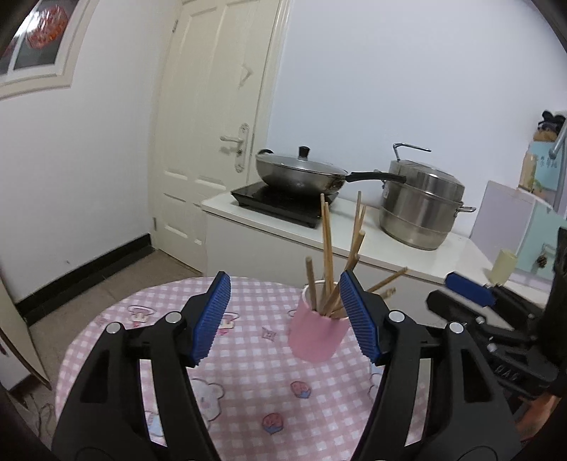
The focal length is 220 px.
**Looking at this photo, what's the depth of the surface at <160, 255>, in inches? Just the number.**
61.2

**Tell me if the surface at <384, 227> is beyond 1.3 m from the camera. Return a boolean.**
False

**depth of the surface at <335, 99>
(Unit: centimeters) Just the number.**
84.6

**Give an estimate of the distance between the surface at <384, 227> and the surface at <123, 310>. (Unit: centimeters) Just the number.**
72.1

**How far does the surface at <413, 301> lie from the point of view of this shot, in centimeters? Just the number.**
47.6

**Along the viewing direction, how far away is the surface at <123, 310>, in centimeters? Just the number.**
28.5

